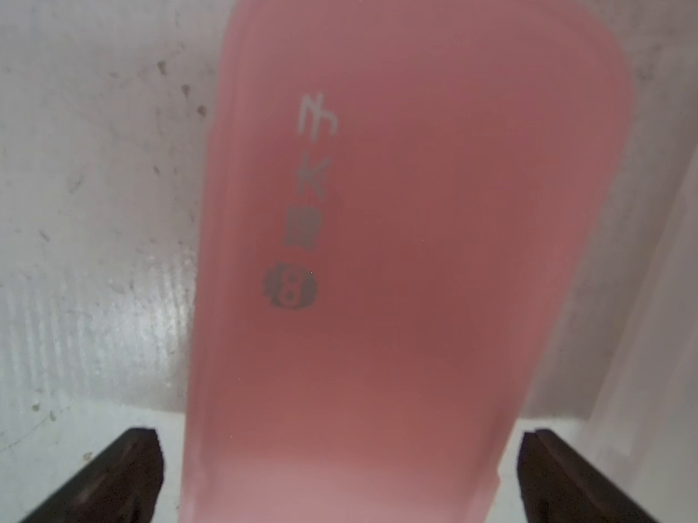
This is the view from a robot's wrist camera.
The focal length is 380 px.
- Is it the spot at pixel x=170, y=427 or the spot at pixel x=612, y=511 that's closer to the camera?
- The spot at pixel x=612, y=511
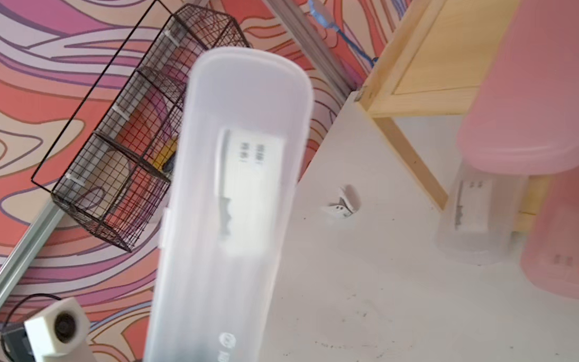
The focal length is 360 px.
- Is it the spot at pixel x=110, y=154 or the spot at pixel x=283, y=130 that's closer to the camera?
- The spot at pixel x=283, y=130
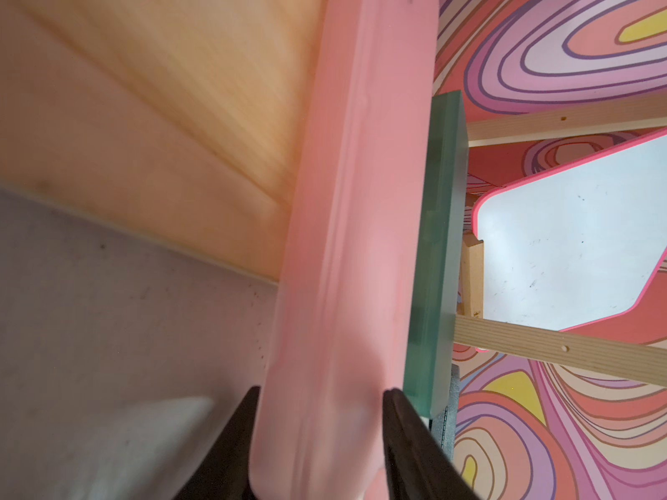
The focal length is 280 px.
- Is it the spot at pixel x=474, y=278 or the spot at pixel x=309, y=19 that's closer to the camera?
- The spot at pixel x=309, y=19
